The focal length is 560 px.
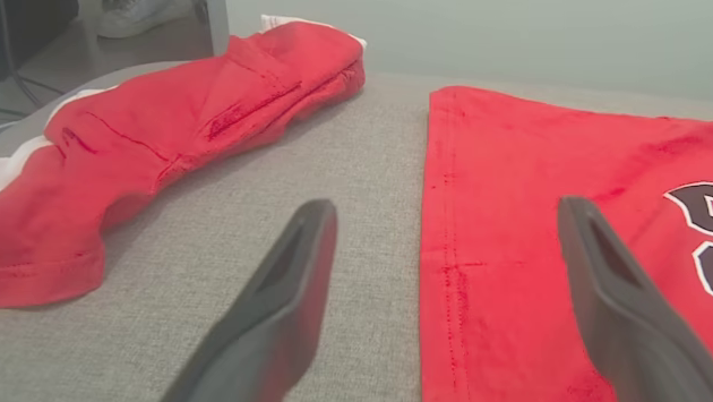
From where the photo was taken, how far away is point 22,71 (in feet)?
4.510

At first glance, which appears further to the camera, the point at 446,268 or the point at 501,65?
the point at 501,65

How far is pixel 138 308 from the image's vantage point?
26.9 centimetres

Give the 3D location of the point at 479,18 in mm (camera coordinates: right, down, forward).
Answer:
(155, -233, 690)

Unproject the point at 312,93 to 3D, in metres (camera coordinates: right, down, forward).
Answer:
(-0.029, -0.071, 0.378)

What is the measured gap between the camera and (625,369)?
2.92 inches

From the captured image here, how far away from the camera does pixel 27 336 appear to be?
26.2 centimetres

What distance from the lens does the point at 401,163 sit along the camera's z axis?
1.149 ft

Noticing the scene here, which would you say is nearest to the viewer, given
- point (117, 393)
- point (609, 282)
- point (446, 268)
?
point (609, 282)

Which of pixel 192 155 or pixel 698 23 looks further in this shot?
pixel 698 23

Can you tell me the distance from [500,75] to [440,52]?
88mm

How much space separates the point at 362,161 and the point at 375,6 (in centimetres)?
41.9

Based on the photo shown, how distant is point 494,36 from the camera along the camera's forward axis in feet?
2.300

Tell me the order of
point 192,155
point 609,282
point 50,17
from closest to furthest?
point 609,282
point 192,155
point 50,17

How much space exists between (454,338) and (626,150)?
0.614 ft

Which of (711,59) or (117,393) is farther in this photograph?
(711,59)

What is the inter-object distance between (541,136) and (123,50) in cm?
136.9

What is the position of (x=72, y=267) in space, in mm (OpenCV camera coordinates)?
(-121, 28, 269)

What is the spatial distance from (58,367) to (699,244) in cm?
29.4

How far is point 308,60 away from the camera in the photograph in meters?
0.388

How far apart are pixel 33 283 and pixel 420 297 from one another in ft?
0.546

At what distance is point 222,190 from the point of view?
331 millimetres

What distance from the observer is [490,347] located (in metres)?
0.236
